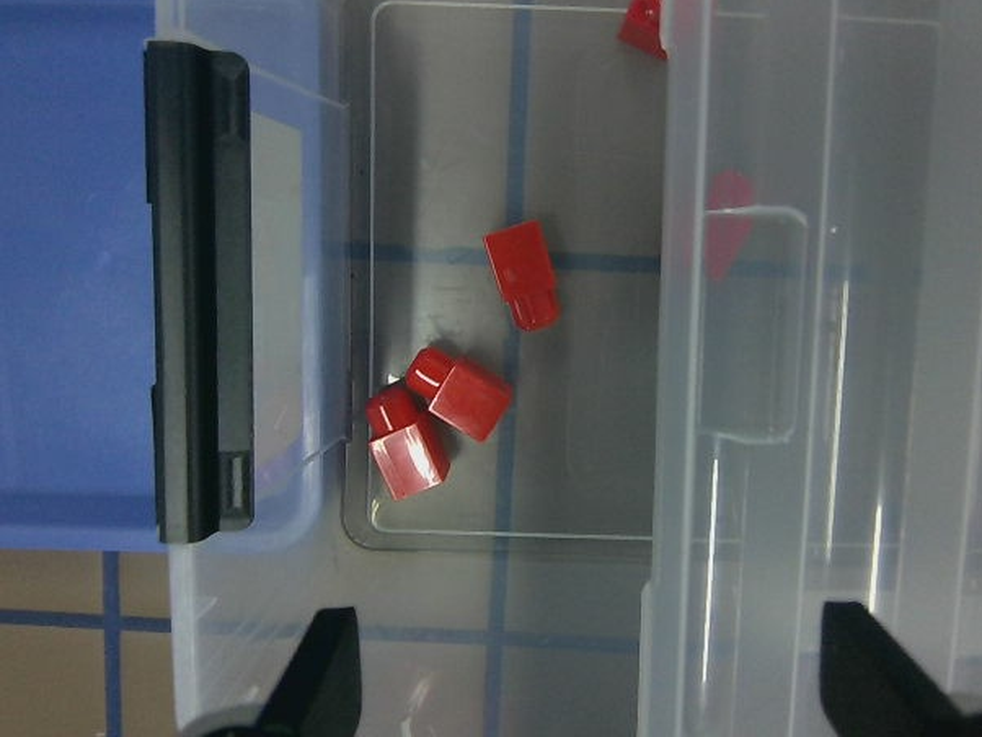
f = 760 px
**Determine whether the black latch at (x=198, y=88) or the red block at (x=468, y=398) is closer to the gripper's fingertip.**
The black latch

